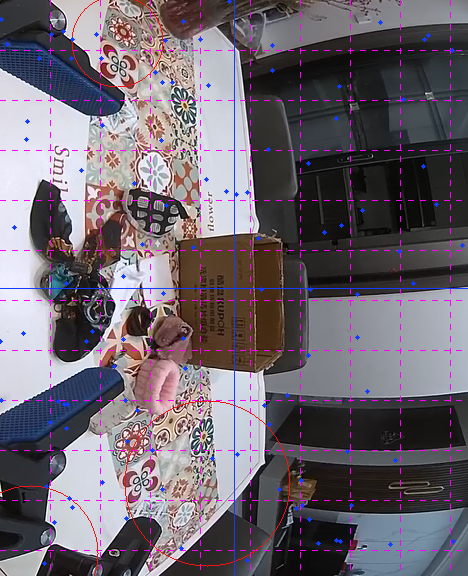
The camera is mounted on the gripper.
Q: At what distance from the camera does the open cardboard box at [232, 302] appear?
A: roughly 0.494 metres
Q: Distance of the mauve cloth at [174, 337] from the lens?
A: roughly 0.469 metres
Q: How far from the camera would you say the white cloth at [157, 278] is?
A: roughly 0.490 metres
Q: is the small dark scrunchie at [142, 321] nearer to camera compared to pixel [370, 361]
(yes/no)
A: yes
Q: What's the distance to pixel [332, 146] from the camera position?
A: roughly 1.584 metres
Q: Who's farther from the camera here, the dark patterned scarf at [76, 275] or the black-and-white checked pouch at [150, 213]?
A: the black-and-white checked pouch
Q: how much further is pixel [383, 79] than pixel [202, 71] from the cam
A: roughly 0.731 metres
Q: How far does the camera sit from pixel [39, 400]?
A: roughly 0.080 metres
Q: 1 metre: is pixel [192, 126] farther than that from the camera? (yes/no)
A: no
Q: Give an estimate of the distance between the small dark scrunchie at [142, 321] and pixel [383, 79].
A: roughly 1.878 metres
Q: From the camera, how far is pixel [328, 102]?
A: roughly 1.545 metres
